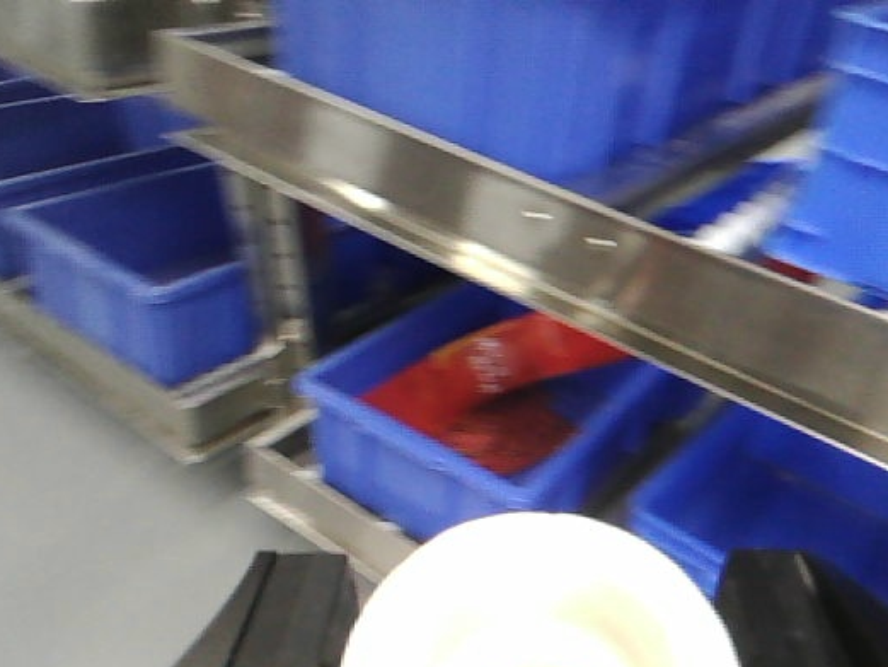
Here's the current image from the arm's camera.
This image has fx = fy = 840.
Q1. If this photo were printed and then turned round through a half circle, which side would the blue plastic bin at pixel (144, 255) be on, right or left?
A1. right

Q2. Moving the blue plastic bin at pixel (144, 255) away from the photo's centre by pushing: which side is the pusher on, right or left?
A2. right

